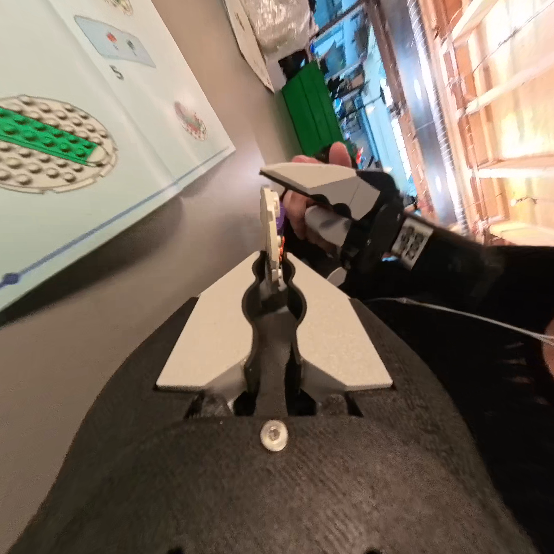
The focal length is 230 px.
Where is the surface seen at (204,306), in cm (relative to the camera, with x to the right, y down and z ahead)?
(-2.9, 1.1, 9.1)

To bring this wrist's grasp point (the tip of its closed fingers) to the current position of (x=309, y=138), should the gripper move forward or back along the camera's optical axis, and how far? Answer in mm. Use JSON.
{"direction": "forward", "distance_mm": 438}

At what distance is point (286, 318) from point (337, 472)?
0.624 ft

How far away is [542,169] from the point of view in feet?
10.355

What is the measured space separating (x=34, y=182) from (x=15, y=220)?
0.046 feet

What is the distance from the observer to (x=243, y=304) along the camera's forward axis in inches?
3.63

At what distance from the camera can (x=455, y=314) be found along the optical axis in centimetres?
24.3

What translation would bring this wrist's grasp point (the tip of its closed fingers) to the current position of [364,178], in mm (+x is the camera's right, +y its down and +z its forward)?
(57, -50, 1)

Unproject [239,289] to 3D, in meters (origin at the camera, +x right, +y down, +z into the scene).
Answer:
(-0.016, 0.005, 0.100)

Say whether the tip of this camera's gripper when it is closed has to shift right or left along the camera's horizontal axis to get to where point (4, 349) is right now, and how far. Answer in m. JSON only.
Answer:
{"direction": "left", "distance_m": 0.079}

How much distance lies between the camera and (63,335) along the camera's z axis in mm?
79

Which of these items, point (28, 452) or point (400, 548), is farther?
point (28, 452)

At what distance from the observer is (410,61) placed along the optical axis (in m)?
4.609

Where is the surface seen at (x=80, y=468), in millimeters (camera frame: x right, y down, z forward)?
(-41, 40, 48)

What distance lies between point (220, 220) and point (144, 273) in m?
0.084

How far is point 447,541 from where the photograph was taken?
3.8 centimetres

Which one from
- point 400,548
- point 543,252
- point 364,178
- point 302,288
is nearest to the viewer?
point 400,548

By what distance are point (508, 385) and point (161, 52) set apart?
0.365m

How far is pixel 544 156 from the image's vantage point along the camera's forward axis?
3.416 meters

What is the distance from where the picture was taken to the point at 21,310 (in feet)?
0.238

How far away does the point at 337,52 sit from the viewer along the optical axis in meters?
4.895

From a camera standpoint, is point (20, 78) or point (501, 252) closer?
point (20, 78)

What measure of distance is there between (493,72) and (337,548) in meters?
6.308

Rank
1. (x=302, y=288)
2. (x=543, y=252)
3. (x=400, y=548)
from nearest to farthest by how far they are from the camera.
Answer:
(x=400, y=548) < (x=302, y=288) < (x=543, y=252)

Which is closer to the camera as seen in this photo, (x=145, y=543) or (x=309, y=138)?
(x=145, y=543)

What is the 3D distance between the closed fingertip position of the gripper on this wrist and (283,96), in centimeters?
62.7

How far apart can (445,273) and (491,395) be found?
97 mm
